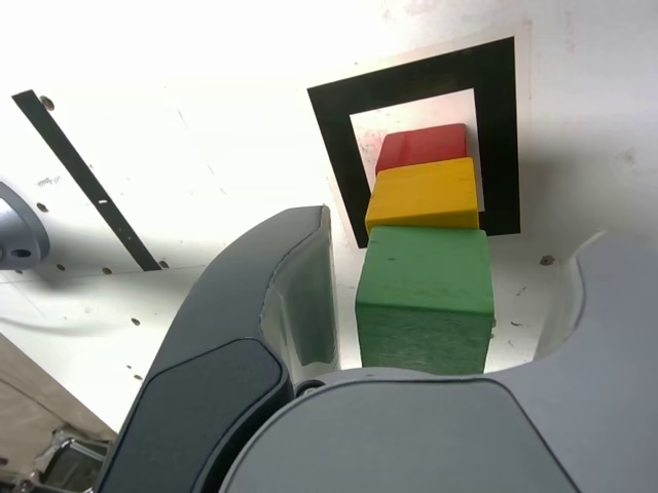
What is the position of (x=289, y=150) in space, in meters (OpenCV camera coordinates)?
(-0.021, -0.056, 0.231)

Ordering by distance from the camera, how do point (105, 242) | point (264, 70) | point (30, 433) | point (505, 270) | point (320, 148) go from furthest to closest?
point (30, 433) > point (105, 242) > point (505, 270) > point (320, 148) > point (264, 70)

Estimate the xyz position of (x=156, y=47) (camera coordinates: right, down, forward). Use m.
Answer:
(-0.089, -0.105, 0.210)

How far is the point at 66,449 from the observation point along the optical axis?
1.751 m

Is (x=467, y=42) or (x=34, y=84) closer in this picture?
(x=467, y=42)

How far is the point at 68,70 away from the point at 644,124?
302mm

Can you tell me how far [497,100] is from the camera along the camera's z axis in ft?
0.617

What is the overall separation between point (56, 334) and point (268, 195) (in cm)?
35.4

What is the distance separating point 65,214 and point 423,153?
0.282 metres

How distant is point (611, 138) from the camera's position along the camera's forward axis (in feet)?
0.612

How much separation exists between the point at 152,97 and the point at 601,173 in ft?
0.801

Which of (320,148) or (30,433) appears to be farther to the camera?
(30,433)

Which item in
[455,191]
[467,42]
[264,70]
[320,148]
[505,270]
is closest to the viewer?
[455,191]

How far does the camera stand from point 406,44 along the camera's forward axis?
18.2 centimetres

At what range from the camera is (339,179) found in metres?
0.235

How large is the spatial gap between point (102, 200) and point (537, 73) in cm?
28.7

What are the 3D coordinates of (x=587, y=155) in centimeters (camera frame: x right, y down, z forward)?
(12.8, -4.5, 19.4)

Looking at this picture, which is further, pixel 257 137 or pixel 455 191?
pixel 257 137

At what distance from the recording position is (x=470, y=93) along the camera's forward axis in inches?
7.44

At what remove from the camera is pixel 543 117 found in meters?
0.188

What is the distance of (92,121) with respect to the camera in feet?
0.821

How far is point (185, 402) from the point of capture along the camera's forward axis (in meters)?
0.066

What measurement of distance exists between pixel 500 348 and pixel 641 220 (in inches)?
5.11
